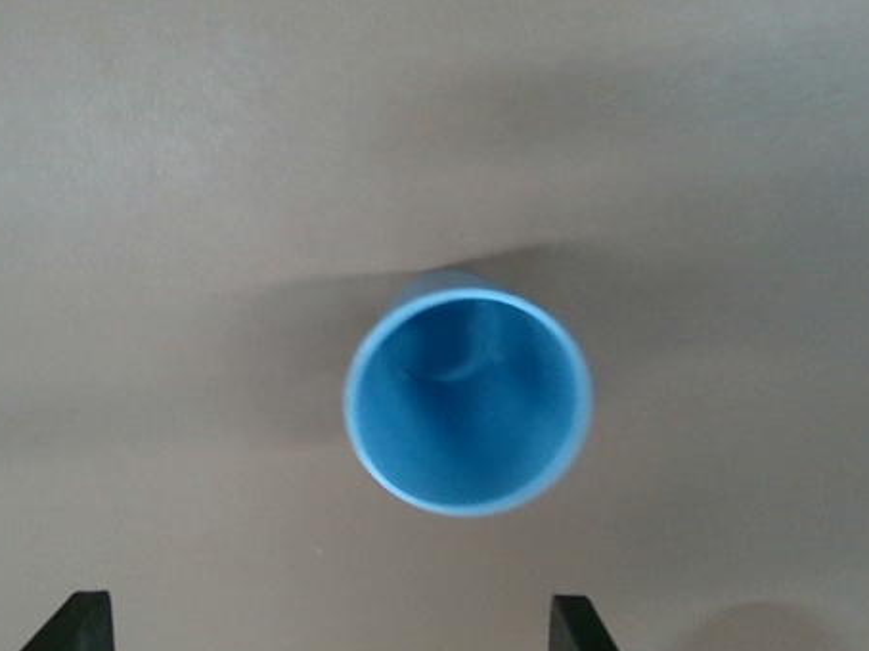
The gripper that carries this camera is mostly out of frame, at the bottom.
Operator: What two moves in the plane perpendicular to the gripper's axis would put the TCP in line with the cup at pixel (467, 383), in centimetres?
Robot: 5 right and 3 up
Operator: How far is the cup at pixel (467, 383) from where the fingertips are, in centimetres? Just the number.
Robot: 20
